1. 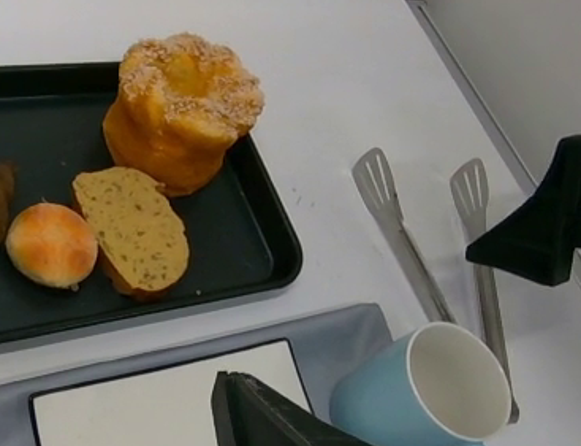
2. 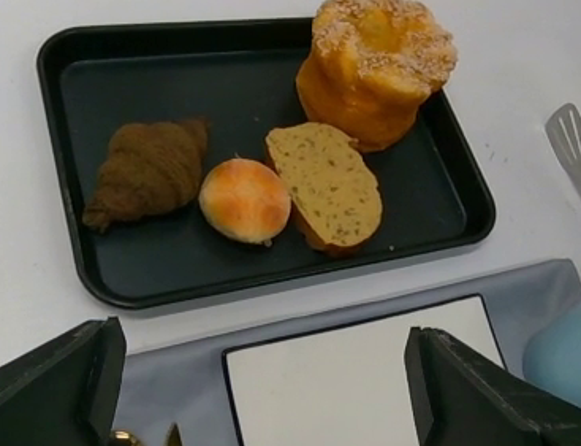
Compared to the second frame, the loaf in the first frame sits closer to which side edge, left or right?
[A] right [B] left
B
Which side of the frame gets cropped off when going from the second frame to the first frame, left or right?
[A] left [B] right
A
